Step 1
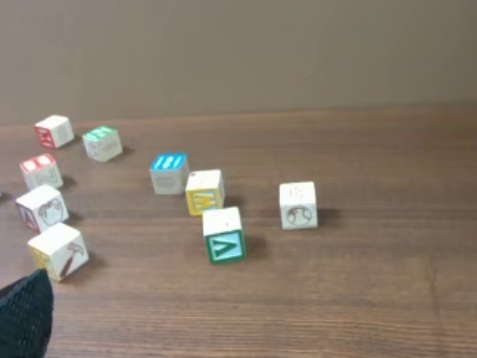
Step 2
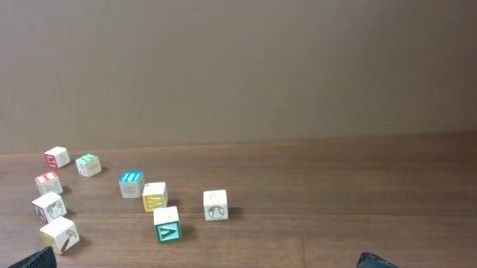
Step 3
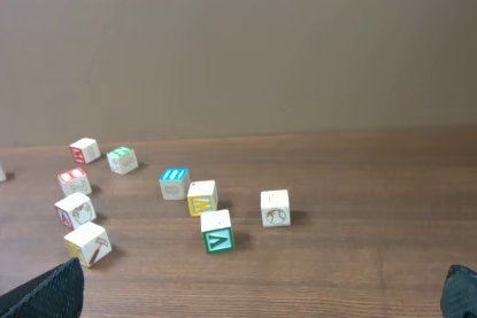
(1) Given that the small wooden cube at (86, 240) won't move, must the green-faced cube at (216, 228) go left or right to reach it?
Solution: left
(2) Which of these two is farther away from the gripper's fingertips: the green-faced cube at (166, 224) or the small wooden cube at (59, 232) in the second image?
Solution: small wooden cube
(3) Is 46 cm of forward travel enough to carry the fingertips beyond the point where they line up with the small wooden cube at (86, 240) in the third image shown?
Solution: Yep.
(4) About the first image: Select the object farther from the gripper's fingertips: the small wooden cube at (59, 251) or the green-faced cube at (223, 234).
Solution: small wooden cube
